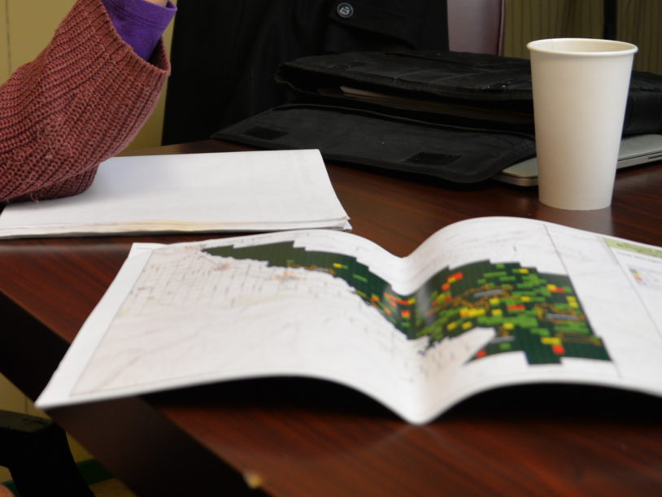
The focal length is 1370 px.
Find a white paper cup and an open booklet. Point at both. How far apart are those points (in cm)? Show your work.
White paper cup: at (578, 118), depth ≈ 98.1 cm
Open booklet: at (433, 319), depth ≈ 76.3 cm
Offset in the image plane ≈ 18.2 cm
Depth offset = 98.1 - 76.3 = 21.8 cm
Distance = √(offset in the image plane² + depth offset²) = √(18.2² + 21.8²) = 28.4 cm
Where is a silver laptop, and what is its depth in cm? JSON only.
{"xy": [624, 157], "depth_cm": 112.3}
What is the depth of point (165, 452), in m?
0.679
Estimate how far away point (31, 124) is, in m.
1.073
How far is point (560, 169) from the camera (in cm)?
99.9
